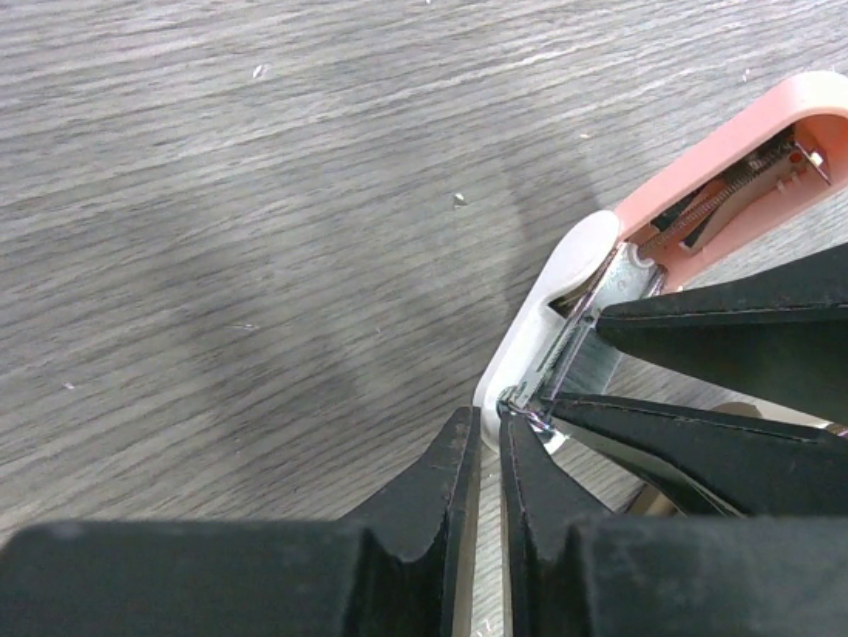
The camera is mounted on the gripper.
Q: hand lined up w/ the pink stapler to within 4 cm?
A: No
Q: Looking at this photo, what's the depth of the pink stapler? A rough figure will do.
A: Roughly 12 cm from the viewpoint.
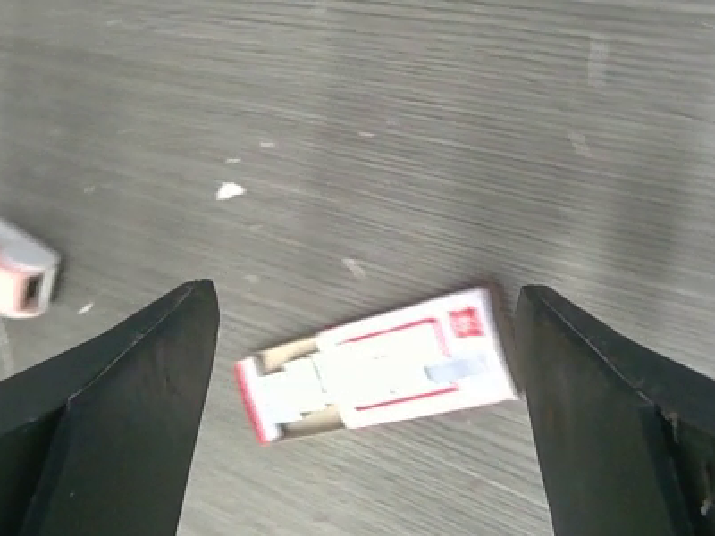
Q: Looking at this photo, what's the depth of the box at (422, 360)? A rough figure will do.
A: Roughly 25 cm from the viewpoint.
